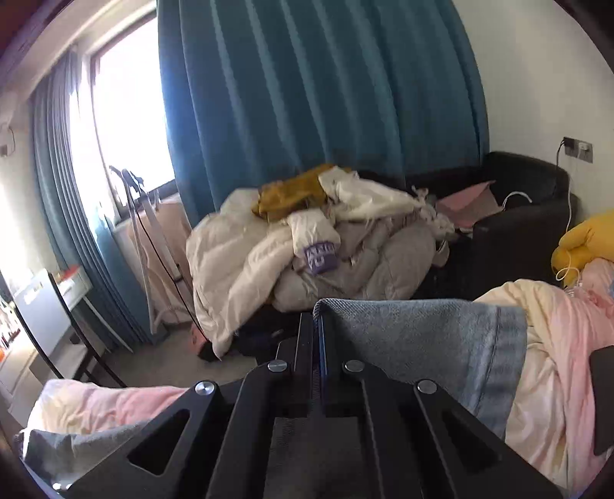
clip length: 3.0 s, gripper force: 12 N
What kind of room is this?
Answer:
It looks like a lived-in bedroom, seen from over the bed.
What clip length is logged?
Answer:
3.0 s
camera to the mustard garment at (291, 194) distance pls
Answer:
Roughly 719 mm.
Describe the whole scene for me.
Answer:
A dark gripper reaches in from the bottom of the view, with blue-grey denim at its tips, over a bed with pink and cream bedding. Behind it, a big pile of clothes and padded fabric sits on dark furniture in front of long blue curtains. A folding chair and a white desk are on the left, and something plush and yellow is at the right edge.
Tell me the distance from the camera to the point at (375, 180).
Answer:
Roughly 1044 mm.
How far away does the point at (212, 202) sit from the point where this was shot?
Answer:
Roughly 1039 mm.
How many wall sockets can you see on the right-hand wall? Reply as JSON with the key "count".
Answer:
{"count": 1}
